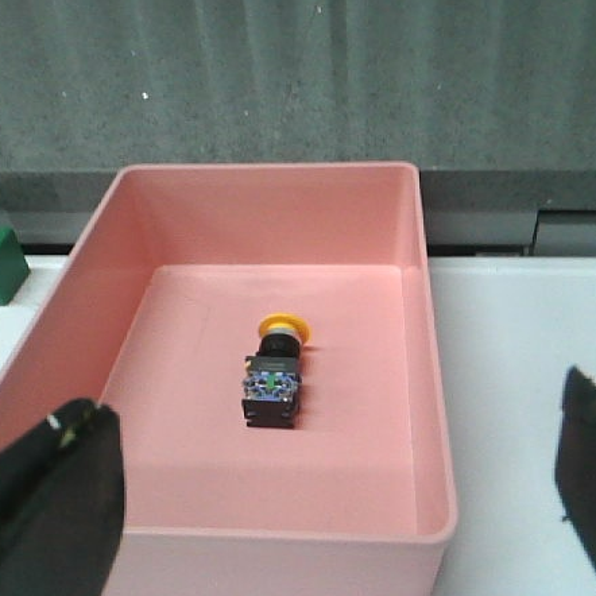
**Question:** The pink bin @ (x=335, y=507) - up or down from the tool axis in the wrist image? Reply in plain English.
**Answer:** The gripper, to aim squarely at the pink bin, must move in the image down.

